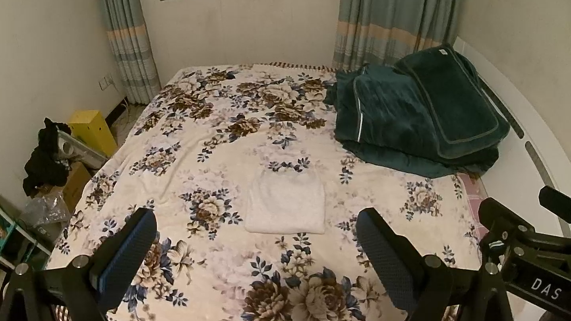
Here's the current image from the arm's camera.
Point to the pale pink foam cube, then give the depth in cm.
I can't see the pale pink foam cube here.

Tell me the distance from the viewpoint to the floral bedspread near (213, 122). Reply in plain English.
The distance between the lens and the floral bedspread near (213, 122) is 114.4 cm.

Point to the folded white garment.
(285, 204)

